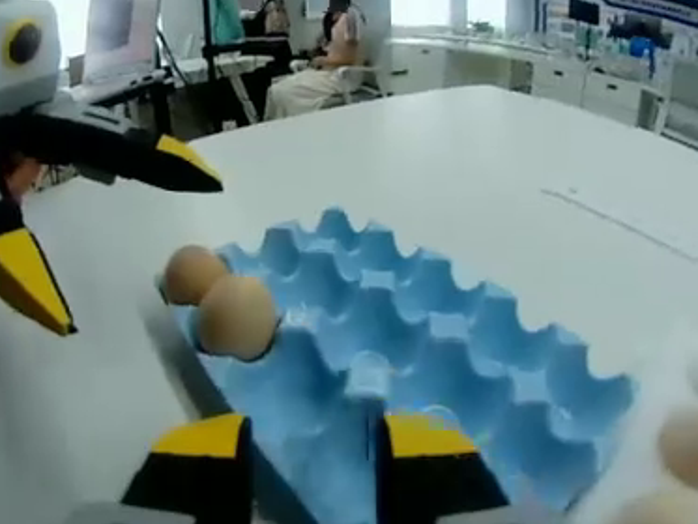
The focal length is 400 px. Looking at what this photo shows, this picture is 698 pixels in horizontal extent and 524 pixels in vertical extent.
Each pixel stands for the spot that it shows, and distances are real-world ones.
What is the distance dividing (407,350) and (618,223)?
307 mm

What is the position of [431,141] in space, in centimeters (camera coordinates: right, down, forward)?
(12.3, -17.5, 55.0)

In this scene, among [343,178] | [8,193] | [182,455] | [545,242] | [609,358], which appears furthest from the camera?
[343,178]

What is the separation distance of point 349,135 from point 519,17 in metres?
6.657

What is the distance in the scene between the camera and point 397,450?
0.092 meters

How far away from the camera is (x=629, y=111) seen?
1.839 metres

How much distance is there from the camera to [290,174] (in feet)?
1.475

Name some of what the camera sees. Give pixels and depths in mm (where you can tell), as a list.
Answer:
- blue egg tray [459, 362]: 172 mm
- white tray [667, 397]

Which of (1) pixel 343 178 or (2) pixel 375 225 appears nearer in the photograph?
(2) pixel 375 225

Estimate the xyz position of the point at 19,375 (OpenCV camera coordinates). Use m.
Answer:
(-0.215, 0.081, 0.186)

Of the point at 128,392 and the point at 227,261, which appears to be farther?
the point at 227,261

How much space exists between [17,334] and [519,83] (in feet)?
13.021

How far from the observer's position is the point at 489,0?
510.6 cm

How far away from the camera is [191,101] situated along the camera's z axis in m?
1.959

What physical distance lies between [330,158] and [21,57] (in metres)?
0.396

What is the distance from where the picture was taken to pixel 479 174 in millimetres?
439

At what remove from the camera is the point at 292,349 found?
178mm

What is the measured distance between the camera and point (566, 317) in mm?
238
